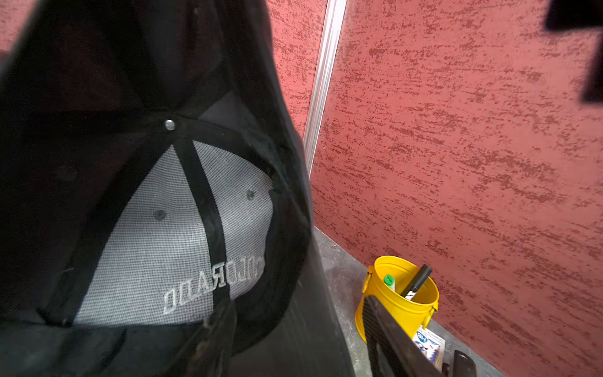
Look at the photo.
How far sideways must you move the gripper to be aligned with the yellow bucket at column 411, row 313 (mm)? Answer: 159 mm right
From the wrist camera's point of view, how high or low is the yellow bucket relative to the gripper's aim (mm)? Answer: 196 mm down
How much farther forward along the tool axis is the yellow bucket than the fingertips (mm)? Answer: roughly 129 mm
